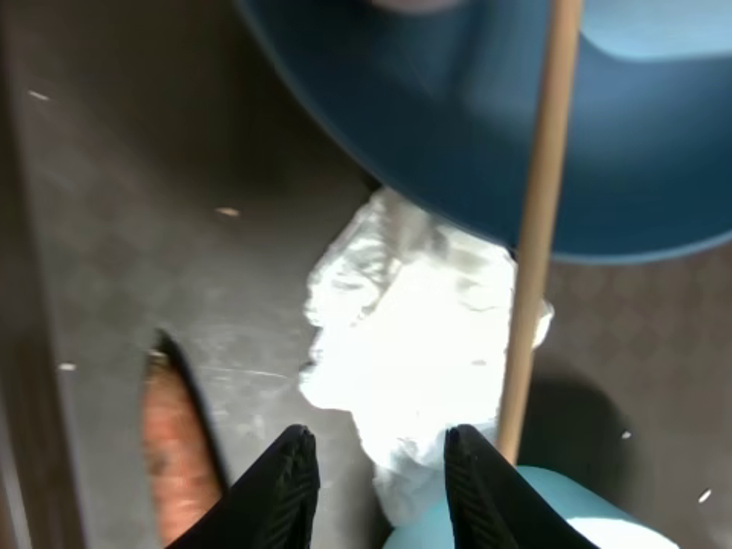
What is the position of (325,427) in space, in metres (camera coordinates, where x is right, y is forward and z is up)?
(-0.014, 0.174, -0.054)

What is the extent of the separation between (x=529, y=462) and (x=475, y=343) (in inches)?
2.84

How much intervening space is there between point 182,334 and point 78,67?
0.082m

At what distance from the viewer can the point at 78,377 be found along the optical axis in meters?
0.157

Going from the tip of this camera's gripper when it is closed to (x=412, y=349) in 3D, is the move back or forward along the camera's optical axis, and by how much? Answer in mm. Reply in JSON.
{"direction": "forward", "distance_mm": 60}

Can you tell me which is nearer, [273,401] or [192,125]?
[192,125]

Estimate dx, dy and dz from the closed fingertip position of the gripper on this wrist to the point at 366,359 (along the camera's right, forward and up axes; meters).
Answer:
(-0.001, 0.065, 0.007)

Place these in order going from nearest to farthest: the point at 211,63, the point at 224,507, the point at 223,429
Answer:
the point at 224,507, the point at 211,63, the point at 223,429

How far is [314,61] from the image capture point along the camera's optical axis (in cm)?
11.9

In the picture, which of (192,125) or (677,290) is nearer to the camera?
(192,125)

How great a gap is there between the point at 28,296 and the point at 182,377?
0.167ft

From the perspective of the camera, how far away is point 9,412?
0.148 metres

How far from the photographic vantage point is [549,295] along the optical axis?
177mm

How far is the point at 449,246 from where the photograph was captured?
0.133 m

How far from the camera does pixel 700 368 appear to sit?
195 mm

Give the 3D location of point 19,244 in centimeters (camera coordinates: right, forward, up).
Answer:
(-10.1, 14.5, 0.9)

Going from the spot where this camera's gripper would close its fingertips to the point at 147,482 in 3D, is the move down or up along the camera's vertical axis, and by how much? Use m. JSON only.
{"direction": "down", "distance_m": 0.037}

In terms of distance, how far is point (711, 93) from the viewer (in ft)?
0.504

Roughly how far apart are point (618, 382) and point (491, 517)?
0.500ft

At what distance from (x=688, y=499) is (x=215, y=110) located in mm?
243

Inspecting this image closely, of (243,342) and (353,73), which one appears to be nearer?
(353,73)

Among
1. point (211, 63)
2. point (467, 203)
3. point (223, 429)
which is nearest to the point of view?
point (467, 203)

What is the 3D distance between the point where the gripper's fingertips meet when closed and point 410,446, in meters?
0.079

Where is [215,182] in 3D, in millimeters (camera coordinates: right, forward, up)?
(-45, 150, 28)

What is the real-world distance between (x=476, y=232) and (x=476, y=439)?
49 mm

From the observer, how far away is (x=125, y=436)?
16.3cm

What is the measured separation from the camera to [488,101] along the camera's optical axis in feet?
0.511
